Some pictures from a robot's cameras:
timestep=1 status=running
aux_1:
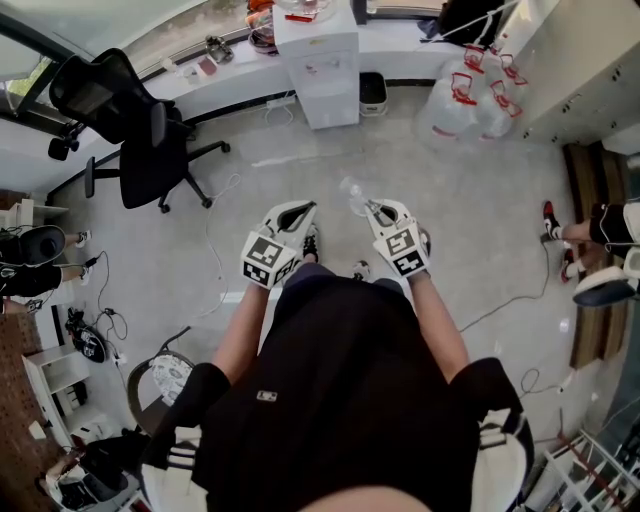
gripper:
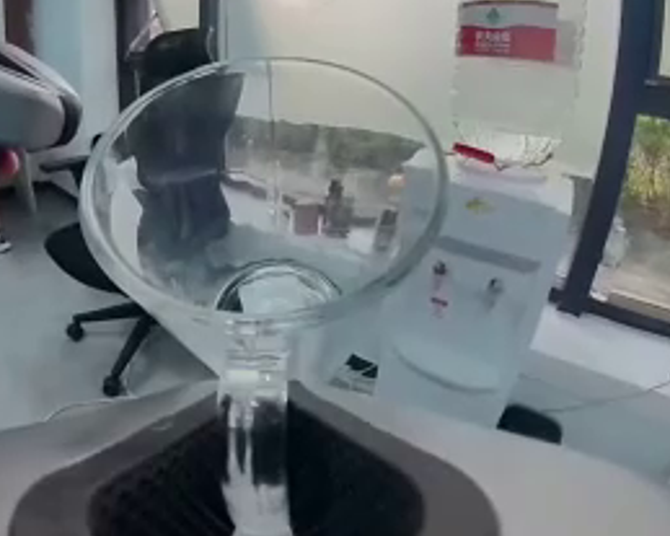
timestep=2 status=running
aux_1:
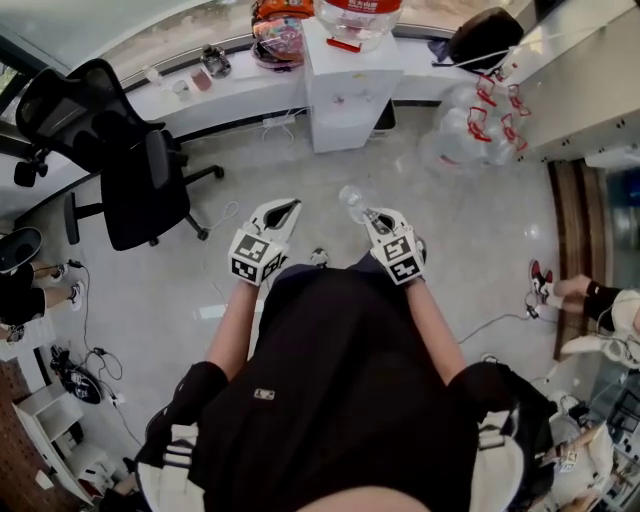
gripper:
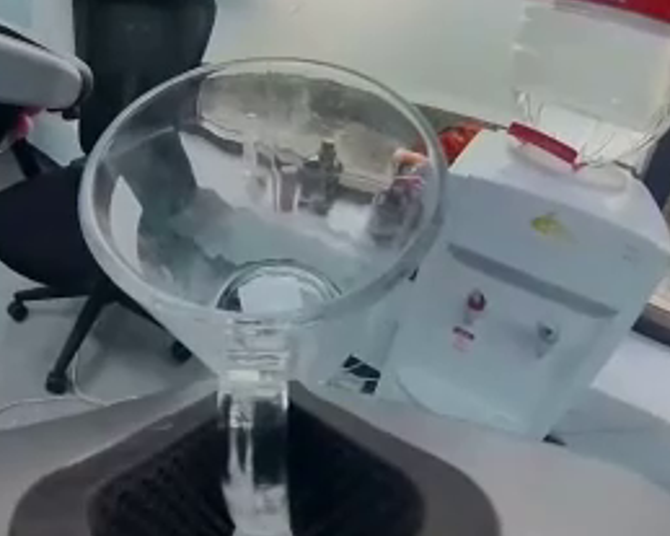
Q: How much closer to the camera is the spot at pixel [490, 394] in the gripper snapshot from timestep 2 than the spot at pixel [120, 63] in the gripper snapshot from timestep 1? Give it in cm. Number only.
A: 144.1
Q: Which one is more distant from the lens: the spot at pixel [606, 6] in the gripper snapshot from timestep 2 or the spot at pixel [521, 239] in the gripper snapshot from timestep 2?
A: spot at pixel [521, 239] in the gripper snapshot from timestep 2
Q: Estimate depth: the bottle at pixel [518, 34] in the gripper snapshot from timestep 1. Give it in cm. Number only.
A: 57.3
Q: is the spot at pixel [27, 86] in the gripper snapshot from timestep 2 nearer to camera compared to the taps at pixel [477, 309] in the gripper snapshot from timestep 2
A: Yes
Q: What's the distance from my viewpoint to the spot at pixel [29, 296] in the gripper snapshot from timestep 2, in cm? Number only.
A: 110.5
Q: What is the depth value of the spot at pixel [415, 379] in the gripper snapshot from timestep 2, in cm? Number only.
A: 72.5
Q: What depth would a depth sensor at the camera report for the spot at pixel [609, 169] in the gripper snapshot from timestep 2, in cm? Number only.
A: 51.4
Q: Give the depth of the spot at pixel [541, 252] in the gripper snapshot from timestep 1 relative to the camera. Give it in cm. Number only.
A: 67.2
